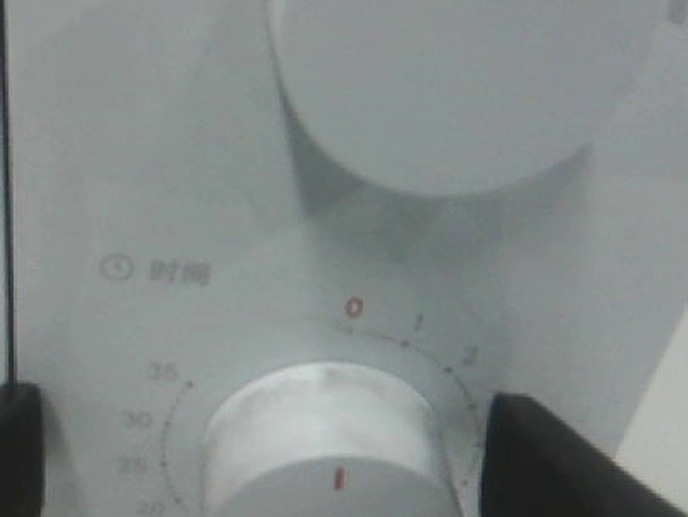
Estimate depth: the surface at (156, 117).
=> 97 mm
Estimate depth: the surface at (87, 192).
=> 101 mm
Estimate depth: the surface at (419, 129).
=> 85 mm
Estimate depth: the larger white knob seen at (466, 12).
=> 79 mm
